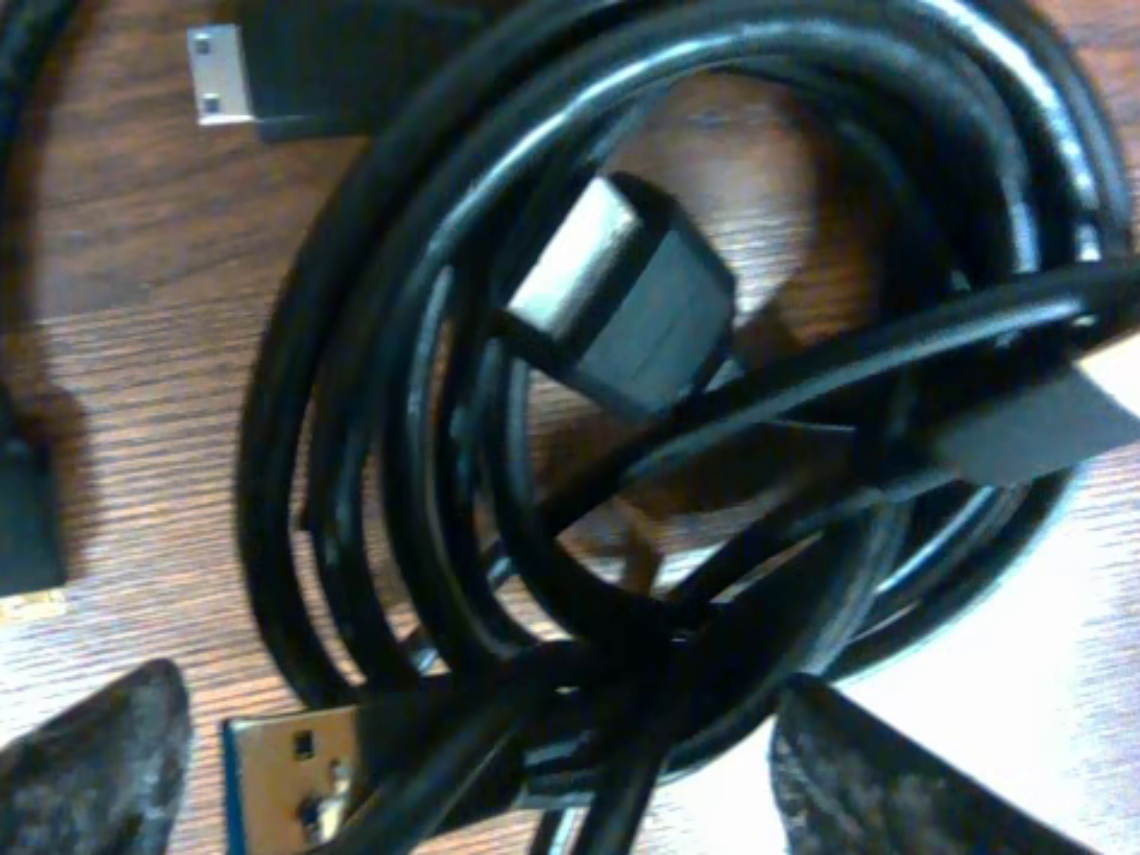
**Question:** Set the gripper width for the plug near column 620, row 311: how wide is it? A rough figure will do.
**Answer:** Roughly 2 centimetres.

